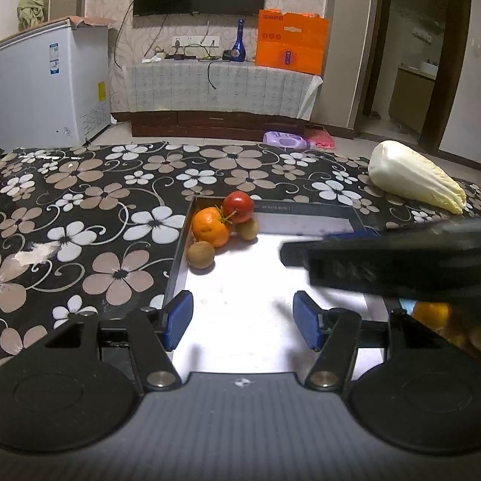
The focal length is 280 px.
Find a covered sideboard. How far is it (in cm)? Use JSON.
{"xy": [222, 89], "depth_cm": 151.8}
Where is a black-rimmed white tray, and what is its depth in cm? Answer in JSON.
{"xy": [318, 213], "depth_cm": 28.9}
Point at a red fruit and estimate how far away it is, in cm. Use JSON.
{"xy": [238, 206], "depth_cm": 25.5}
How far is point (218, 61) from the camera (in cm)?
152.5
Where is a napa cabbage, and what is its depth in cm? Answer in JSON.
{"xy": [414, 181], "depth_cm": 37.6}
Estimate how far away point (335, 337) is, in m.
0.08
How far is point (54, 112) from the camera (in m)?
1.31
